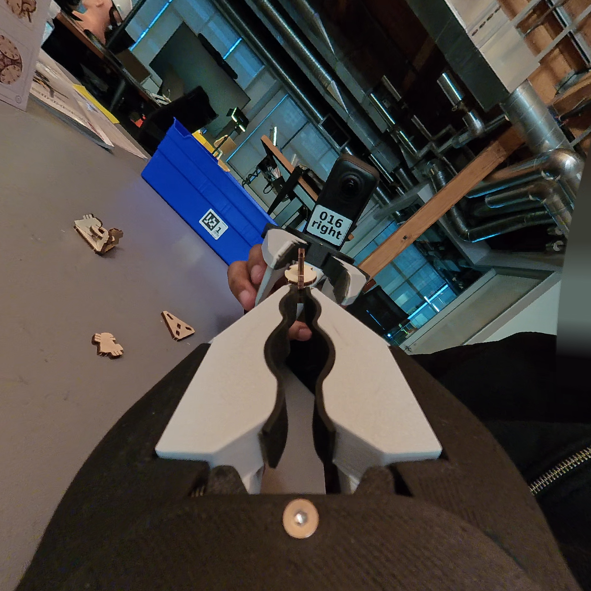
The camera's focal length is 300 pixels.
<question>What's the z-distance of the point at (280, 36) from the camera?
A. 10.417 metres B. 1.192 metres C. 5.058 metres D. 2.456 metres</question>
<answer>C</answer>
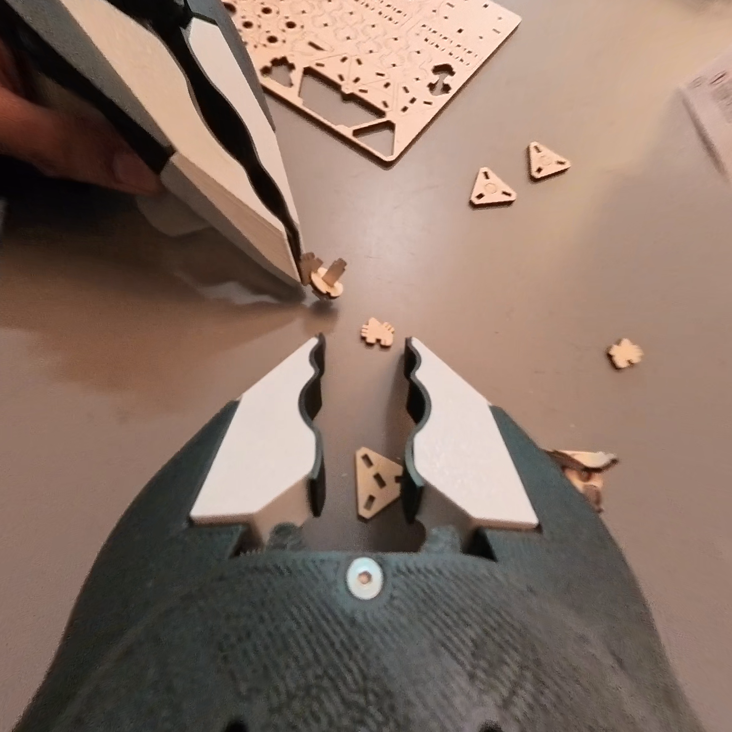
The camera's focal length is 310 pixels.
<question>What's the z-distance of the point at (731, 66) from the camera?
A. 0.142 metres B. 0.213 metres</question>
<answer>B</answer>
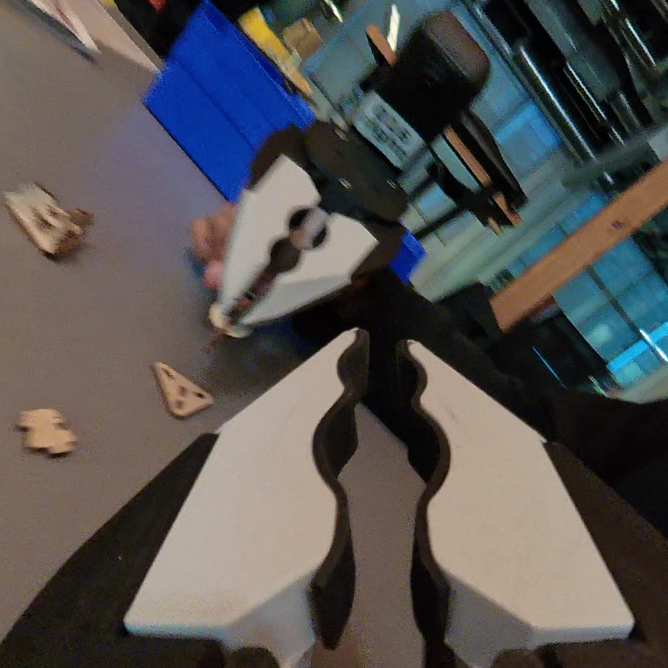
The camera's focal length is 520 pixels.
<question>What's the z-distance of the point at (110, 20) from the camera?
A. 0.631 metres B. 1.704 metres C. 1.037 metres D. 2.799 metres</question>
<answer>A</answer>
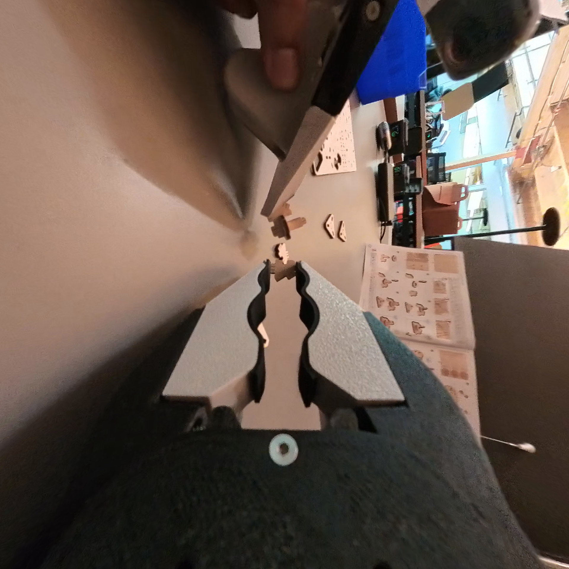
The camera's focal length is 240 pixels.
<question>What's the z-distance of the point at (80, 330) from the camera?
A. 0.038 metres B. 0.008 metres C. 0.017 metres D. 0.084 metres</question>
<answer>D</answer>
